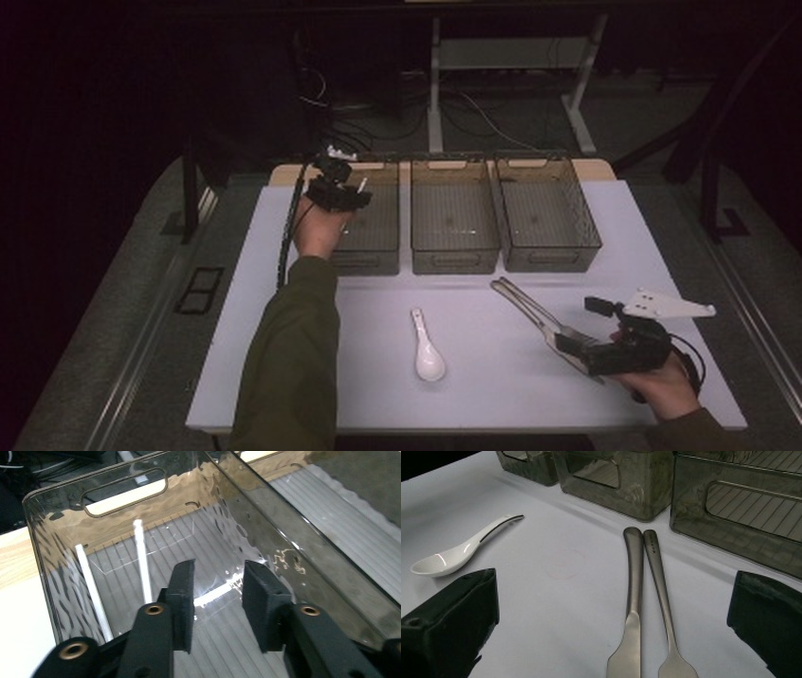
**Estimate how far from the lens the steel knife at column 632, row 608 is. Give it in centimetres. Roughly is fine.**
18

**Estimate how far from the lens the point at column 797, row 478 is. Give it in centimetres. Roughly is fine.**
15

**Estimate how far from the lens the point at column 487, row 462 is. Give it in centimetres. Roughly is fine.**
47

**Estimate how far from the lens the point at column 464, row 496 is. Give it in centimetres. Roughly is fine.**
37

